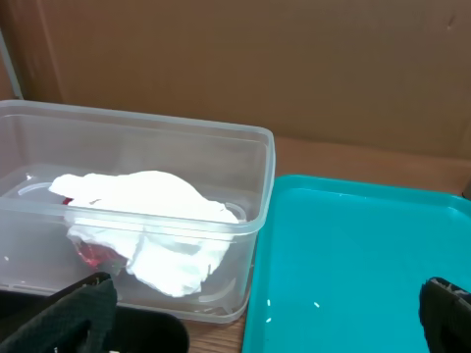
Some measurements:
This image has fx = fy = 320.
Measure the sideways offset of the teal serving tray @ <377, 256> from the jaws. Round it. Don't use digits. Right: five inches
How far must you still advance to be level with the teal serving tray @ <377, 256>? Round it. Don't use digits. Eight inches
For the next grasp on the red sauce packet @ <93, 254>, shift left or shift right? Left
